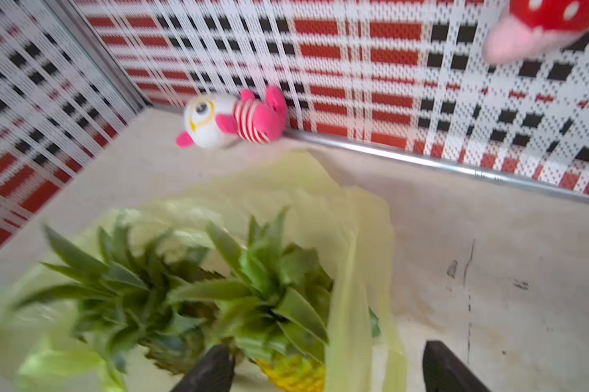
### Which side of the fingers is the pineapple at (273, 299) on, and how far over, in millimeters?
left: 32

### Quick one: depth of the pineapple at (273, 299), in millimeters? Digits only.
170

